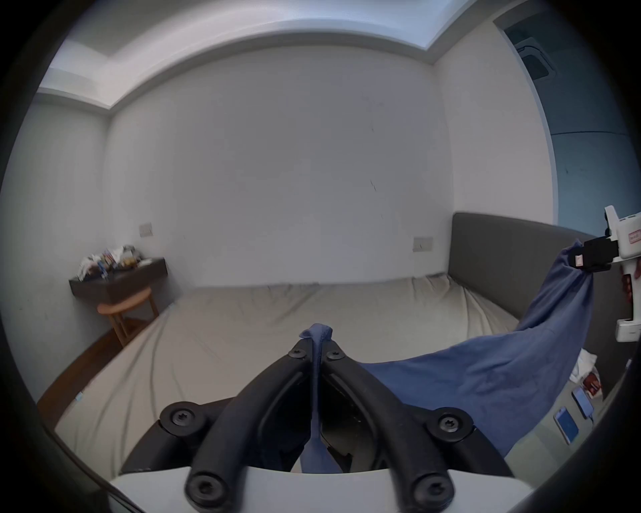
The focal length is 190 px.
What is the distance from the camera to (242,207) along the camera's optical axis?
1154 mm

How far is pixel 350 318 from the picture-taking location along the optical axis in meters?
0.905

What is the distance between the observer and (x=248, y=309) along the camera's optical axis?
0.996 m

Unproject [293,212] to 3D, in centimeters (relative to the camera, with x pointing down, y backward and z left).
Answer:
(-28.8, -118.3, 17.3)

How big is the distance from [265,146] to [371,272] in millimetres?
1113

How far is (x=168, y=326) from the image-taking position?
0.765 meters

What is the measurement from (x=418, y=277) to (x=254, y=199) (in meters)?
1.312

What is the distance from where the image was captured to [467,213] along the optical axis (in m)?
1.033

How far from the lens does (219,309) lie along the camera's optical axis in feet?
3.229

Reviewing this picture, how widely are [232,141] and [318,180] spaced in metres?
0.662

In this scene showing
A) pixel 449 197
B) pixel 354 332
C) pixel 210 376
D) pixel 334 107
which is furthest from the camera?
pixel 449 197

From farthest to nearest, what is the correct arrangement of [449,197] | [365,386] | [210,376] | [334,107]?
[449,197], [334,107], [210,376], [365,386]

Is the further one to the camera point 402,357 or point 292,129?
point 292,129

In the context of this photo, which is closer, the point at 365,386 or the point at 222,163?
the point at 365,386

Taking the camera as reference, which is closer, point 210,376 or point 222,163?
point 210,376

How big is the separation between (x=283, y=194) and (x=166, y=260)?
1087 mm

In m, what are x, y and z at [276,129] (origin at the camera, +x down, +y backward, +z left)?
(-0.842, -1.041, 0.289)

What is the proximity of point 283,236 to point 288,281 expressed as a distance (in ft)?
1.004

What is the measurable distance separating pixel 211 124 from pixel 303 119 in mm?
660

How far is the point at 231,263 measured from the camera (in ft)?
4.058

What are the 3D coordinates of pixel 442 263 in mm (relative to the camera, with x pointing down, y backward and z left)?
(43, -1320, -968)

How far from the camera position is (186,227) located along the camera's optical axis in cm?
115.4

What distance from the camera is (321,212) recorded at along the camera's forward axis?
1194 millimetres
